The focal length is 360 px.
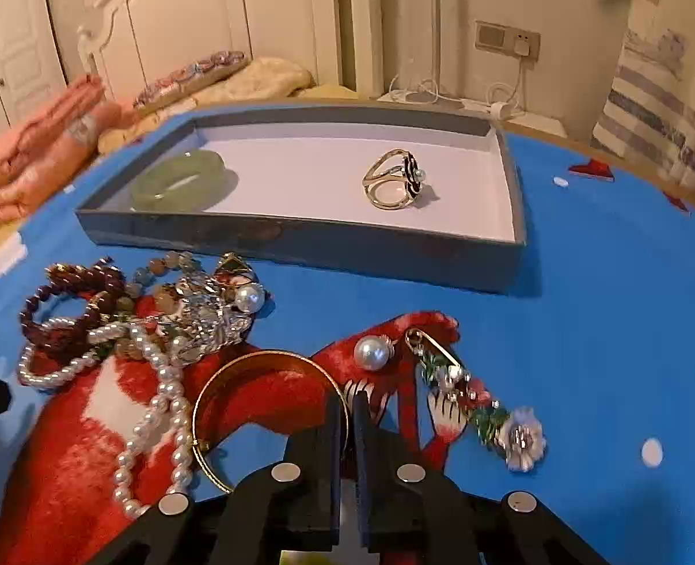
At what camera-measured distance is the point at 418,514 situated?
6.3 cm

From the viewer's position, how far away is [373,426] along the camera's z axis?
0.096m

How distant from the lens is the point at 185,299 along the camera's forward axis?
0.489 feet

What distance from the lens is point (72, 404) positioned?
0.130 meters

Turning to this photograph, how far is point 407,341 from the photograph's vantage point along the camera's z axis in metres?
0.147

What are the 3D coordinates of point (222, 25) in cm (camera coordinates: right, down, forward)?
(-42.4, -91.3, 94.7)

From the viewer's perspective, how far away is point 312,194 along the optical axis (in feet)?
0.765

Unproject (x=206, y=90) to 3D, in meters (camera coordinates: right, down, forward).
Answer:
(-0.374, -0.530, 0.807)

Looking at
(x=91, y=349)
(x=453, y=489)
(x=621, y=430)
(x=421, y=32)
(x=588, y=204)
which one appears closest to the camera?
(x=453, y=489)

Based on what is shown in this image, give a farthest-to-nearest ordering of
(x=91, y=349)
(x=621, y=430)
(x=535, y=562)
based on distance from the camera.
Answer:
1. (x=91, y=349)
2. (x=621, y=430)
3. (x=535, y=562)

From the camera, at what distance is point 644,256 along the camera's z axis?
0.180 m

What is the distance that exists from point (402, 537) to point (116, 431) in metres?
0.127

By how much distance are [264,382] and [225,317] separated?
3.7 centimetres

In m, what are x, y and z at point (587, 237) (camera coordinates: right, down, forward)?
(0.156, -0.033, 0.193)

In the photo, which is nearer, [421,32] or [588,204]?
[588,204]

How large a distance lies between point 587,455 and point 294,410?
0.119m

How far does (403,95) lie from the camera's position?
88.5cm

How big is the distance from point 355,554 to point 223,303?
12.1 cm

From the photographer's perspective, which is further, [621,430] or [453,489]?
[621,430]

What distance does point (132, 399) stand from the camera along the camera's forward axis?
130mm

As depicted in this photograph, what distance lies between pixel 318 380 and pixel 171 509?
0.085 metres

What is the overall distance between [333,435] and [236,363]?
6.6 cm

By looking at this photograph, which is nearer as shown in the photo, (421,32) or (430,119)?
(430,119)
